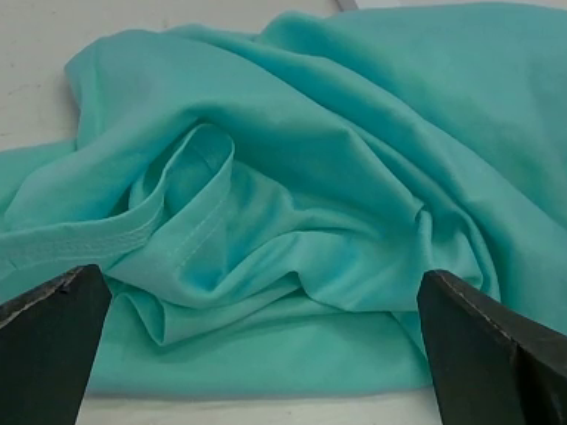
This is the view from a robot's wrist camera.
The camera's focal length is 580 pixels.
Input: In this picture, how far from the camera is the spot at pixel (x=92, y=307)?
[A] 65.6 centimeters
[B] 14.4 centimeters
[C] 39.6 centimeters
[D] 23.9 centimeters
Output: B
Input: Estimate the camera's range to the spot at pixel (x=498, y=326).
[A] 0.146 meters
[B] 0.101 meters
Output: B
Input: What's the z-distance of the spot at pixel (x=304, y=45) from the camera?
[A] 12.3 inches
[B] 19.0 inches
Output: A
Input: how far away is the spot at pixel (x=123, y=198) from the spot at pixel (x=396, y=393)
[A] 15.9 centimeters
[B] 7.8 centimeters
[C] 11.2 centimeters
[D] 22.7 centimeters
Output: A
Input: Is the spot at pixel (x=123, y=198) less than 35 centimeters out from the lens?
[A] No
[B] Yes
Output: B
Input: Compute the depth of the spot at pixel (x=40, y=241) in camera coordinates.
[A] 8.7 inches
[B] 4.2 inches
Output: A
